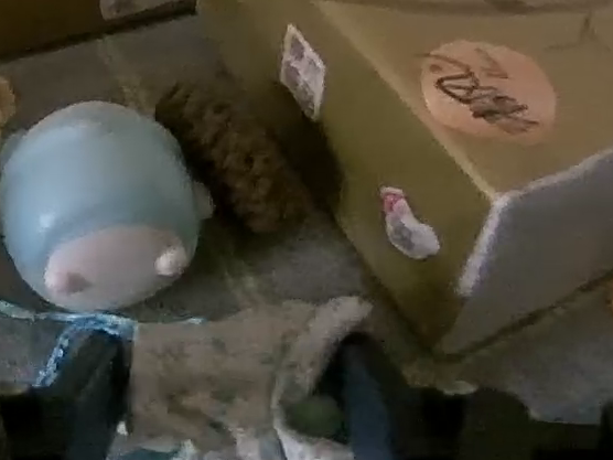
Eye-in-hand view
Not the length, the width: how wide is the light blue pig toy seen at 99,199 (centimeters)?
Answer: 4.4 cm.
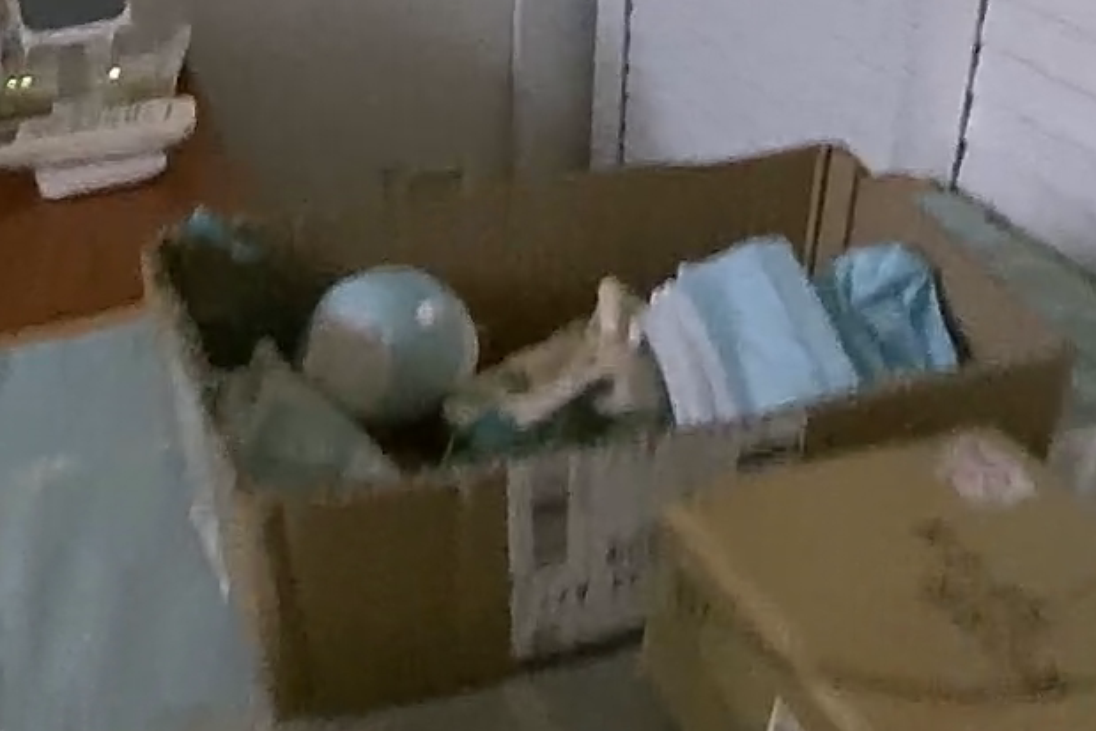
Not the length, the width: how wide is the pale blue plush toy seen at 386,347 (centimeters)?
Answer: 4.4 cm.
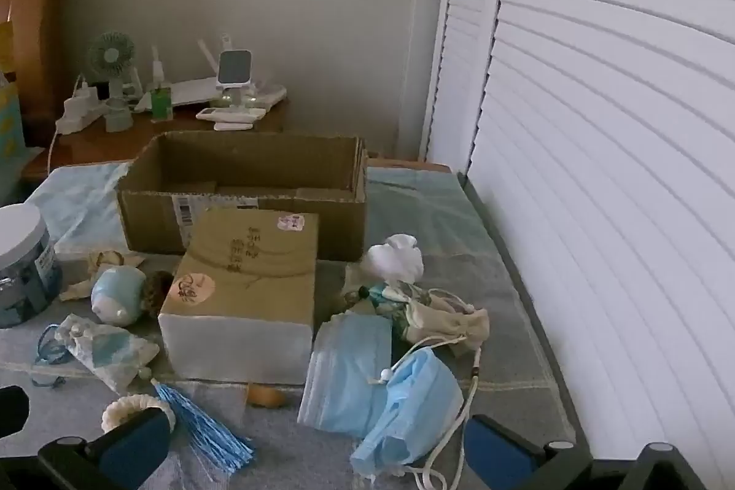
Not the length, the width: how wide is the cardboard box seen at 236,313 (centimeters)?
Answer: 9.2 cm.
